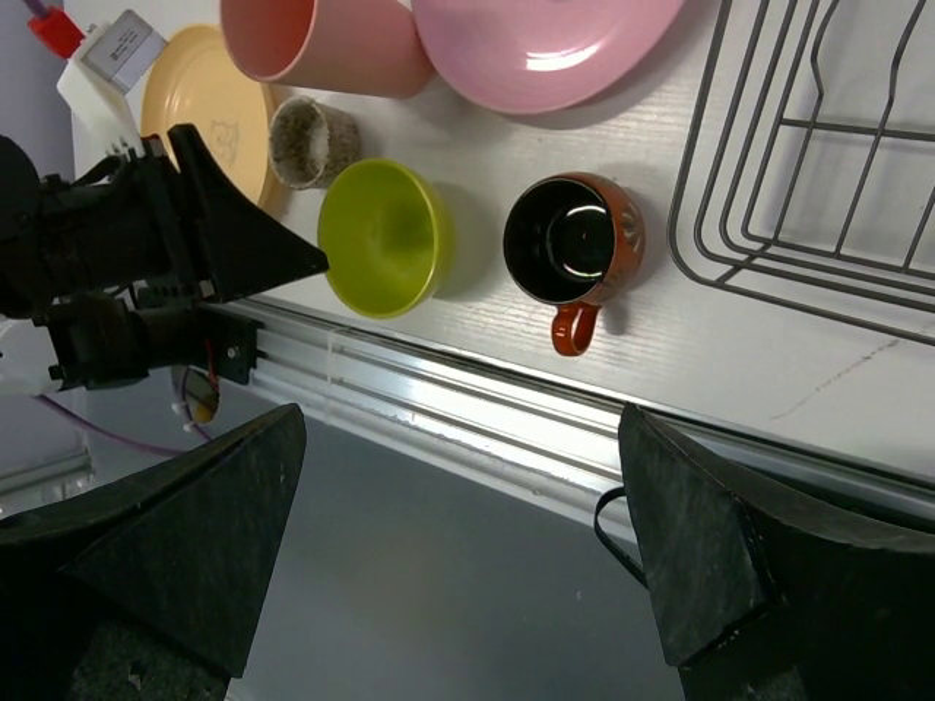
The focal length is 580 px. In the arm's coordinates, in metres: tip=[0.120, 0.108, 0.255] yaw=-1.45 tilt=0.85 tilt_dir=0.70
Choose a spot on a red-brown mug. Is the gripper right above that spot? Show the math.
Red-brown mug: pixel (576, 230)
Where the gripper would land: (690, 309)
Error right in the picture ≈ -0.068 m
Error up in the picture ≈ 0.049 m
Picture right, in the arm's axes = (cos(yaw), sin(yaw)) = (cos(-1.45), sin(-1.45)) = (0.121, -0.993)
Picture up, in the arm's axes = (-sin(yaw), cos(yaw)) = (0.993, 0.121)
Move = error right × picture right + error up × picture up = -0.068 × (0.121, -0.993) + 0.049 × (0.993, 0.121) = (0.040, 0.073) m
New position = tip + move = (0.120, 0.108) + (0.040, 0.073) = (0.160, 0.181) m
Length of the move = √(0.040² + 0.073²) = 0.083 m
Lined up (within 0.02 m)? 0.083 ≥ 0.02, so no
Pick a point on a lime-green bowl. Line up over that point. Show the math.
Lime-green bowl: pixel (384, 222)
Where the gripper would land: (690, 309)
Error right in the picture ≈ -0.229 m
Error up in the picture ≈ 0.056 m
Picture right, in the arm's axes = (cos(yaw), sin(yaw)) = (cos(-1.45), sin(-1.45)) = (0.121, -0.993)
Picture up, in the arm's axes = (-sin(yaw), cos(yaw)) = (0.993, 0.121)
Move = error right × picture right + error up × picture up = -0.229 × (0.121, -0.993) + 0.056 × (0.993, 0.121) = (0.028, 0.234) m
New position = tip + move = (0.120, 0.108) + (0.028, 0.234) = (0.148, 0.342) m
Length of the move = √(0.028² + 0.234²) = 0.236 m
Lined up to begin with (within 0.02 m)? 0.236 ≥ 0.02, so no
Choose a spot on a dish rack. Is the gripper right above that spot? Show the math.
Dish rack: pixel (804, 205)
Where the gripper would land: (690, 309)
Error right in the picture ≈ 0.057 m
Error up in the picture ≈ 0.062 m
Picture right, in the arm's axes = (cos(yaw), sin(yaw)) = (cos(-1.45), sin(-1.45)) = (0.121, -0.993)
Picture up, in the arm's axes = (-sin(yaw), cos(yaw)) = (0.993, 0.121)
Move = error right × picture right + error up × picture up = 0.057 × (0.121, -0.993) + 0.062 × (0.993, 0.121) = (0.068, -0.049) m
New position = tip + move = (0.120, 0.108) + (0.068, -0.049) = (0.188, 0.059) m
Length of the move = √(0.068² + (-0.049)²) = 0.084 m
Lined up (within 0.02 m)? 0.084 ≥ 0.02, so no
